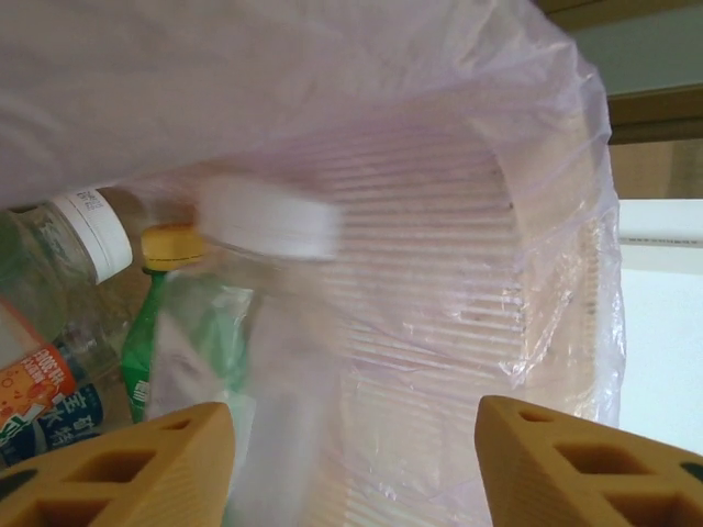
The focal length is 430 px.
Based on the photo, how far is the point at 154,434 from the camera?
0.075 m

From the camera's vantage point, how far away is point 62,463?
0.066 metres

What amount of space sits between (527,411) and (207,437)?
0.201ft

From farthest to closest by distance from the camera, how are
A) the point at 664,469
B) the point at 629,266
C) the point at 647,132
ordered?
1. the point at 629,266
2. the point at 647,132
3. the point at 664,469

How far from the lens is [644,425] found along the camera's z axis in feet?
1.379

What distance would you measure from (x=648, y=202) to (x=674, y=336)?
12.6cm

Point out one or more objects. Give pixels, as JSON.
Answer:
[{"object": "yellow cap", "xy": [171, 244]}, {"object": "white cap", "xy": [269, 217]}]

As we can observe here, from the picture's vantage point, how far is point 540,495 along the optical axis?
0.064 m

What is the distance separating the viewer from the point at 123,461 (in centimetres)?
7.2

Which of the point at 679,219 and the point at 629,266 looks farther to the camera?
the point at 629,266

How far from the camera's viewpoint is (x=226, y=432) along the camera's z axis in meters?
0.091

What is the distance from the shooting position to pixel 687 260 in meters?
0.352

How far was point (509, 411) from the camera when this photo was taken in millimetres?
82

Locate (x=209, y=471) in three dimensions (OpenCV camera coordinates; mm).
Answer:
(-26, 40, 80)

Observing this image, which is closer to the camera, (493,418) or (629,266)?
(493,418)

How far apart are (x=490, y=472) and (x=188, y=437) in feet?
0.194

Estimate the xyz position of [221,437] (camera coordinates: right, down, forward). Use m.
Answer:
(-0.026, 0.036, 0.087)

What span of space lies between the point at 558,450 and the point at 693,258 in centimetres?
37.7
